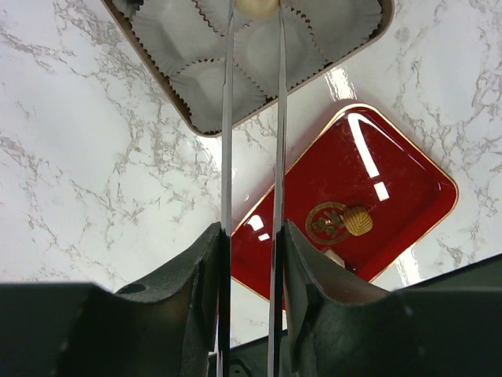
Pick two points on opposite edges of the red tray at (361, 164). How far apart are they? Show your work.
Actual size ≈ 16.0 cm
Edges: (311, 145), (415, 242)
Apparent size = √((415 - 311)² + (242 - 145)²) = 142 px
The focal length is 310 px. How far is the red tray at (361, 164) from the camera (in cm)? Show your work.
Distance = focal length × actual size / apparent size = 310 × 16.0 / 142 = 34.9 cm
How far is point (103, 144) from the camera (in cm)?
32.3
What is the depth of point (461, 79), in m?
0.293
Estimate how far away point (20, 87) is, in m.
0.303
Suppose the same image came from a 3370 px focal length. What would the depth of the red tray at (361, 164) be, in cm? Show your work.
Distance = focal length × actual size / apparent size = 3370 × 16.0 / 142 = 379.7 cm
